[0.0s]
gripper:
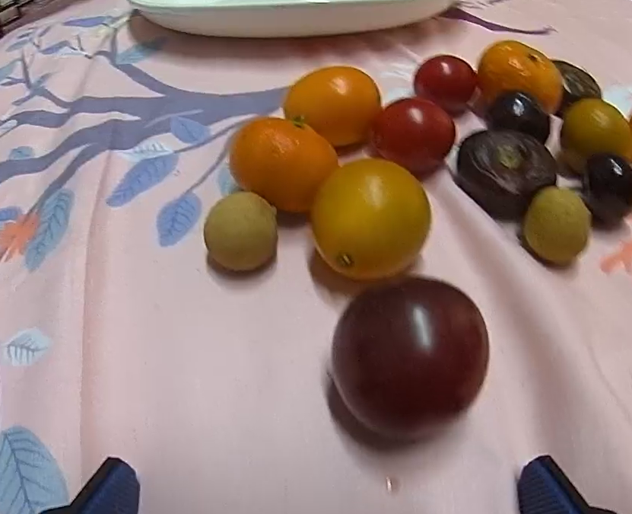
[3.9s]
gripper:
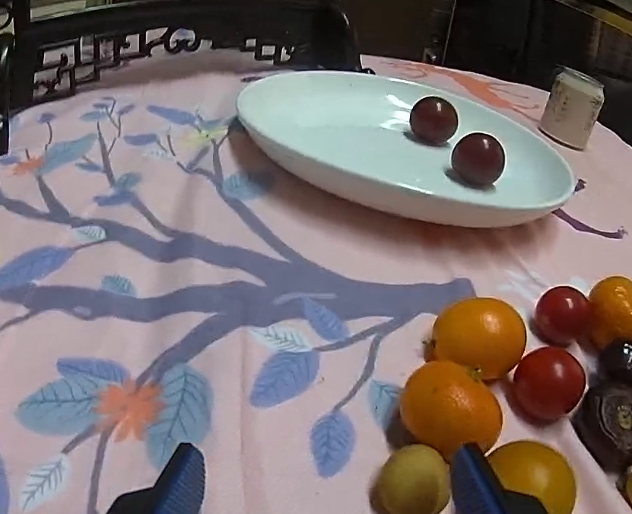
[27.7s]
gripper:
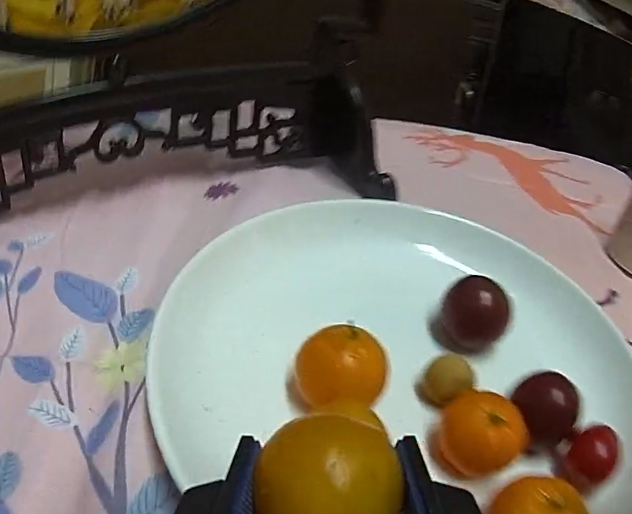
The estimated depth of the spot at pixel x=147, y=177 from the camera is 35 cm.
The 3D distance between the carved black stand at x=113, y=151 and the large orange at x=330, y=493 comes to 29 cm.
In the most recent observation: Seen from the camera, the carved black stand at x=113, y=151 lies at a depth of 31 cm.
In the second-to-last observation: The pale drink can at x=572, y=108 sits 47 cm from the camera.
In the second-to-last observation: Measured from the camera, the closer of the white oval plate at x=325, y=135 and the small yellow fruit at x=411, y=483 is the small yellow fruit.
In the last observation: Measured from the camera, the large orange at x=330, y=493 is 9 cm away.
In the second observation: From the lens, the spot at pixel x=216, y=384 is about 17 cm away.
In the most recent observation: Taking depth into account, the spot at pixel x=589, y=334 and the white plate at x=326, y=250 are 17 cm apart.
